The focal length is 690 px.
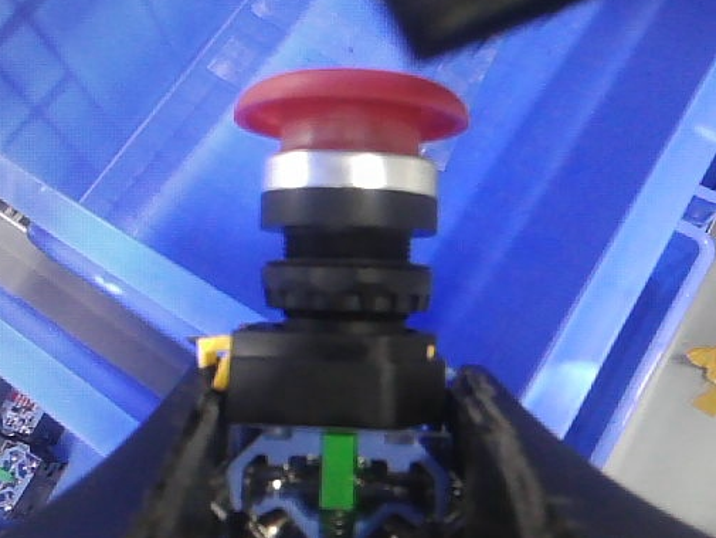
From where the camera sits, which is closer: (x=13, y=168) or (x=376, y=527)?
(x=376, y=527)

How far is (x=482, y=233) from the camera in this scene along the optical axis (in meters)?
0.415

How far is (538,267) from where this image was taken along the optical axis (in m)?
0.403

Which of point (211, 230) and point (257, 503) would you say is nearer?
point (257, 503)

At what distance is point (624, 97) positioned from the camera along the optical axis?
43.7 cm

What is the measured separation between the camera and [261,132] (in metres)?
0.121

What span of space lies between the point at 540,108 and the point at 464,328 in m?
0.152

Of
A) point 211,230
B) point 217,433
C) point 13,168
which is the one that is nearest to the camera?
point 217,433

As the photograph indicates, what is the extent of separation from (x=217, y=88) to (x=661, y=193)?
0.316m

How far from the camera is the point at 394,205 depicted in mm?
112

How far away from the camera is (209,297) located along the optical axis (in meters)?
0.241

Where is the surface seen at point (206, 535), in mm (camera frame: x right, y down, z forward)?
(-22, 39, 103)

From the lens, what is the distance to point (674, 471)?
1.137 m

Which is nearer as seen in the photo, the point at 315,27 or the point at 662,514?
the point at 662,514

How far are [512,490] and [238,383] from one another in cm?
4.5

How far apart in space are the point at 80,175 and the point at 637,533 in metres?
0.421

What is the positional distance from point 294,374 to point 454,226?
0.319 m

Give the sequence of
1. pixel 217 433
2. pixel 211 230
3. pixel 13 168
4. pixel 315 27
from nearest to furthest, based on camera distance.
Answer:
pixel 217 433 → pixel 13 168 → pixel 211 230 → pixel 315 27

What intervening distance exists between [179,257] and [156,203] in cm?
4.2

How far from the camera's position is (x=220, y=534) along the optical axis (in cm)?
11.3

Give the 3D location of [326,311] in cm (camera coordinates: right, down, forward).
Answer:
(-0.5, 0.7, 11.3)

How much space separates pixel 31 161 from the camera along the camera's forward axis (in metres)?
0.391

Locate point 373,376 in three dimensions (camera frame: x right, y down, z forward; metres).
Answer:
(0.002, 0.017, 0.109)
